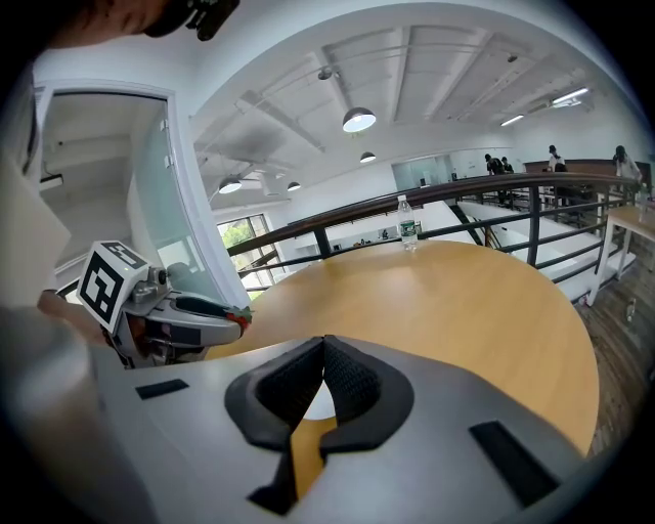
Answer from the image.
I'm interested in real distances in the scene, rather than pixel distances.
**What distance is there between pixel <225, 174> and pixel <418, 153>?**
about 6.46 m

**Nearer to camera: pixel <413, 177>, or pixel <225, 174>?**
pixel <225, 174>

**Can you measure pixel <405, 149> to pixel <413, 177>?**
about 1.05 m

